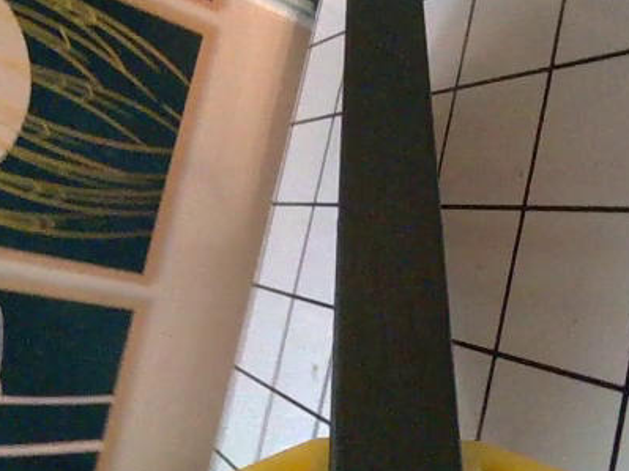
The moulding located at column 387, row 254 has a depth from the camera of 87 mm.
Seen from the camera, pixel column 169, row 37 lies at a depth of 776 mm.
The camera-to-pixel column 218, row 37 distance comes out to 804 mm.
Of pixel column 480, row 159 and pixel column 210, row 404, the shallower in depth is pixel column 480, row 159.
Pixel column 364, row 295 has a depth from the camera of 84 mm.
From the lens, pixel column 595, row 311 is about 342 mm away.
